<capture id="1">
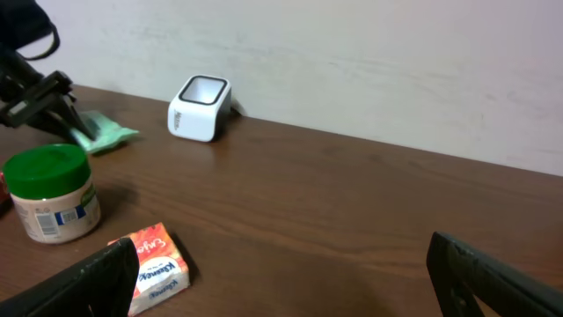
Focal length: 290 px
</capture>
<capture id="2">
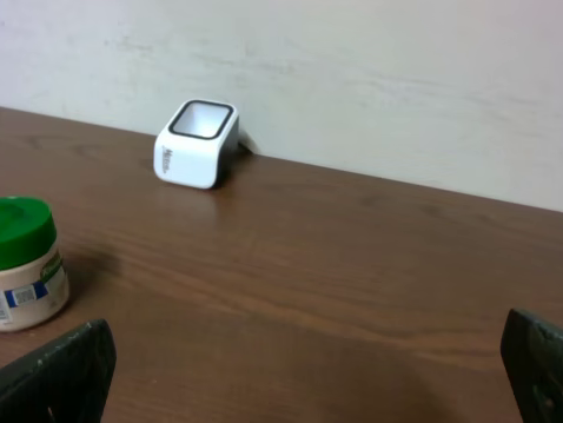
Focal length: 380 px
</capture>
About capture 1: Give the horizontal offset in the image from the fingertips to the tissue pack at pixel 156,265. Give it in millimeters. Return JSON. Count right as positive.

{"right_mm": -105}

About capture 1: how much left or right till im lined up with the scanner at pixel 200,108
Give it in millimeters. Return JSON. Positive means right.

{"right_mm": -137}

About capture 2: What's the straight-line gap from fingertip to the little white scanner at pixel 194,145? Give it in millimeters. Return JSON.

{"estimate_mm": 431}

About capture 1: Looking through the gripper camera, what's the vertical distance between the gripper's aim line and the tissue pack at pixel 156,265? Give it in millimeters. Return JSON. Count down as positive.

{"down_mm": 114}

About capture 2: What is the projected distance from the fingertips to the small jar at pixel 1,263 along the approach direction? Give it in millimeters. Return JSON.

{"estimate_mm": 144}

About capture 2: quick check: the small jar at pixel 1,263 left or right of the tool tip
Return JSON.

{"estimate": "left"}

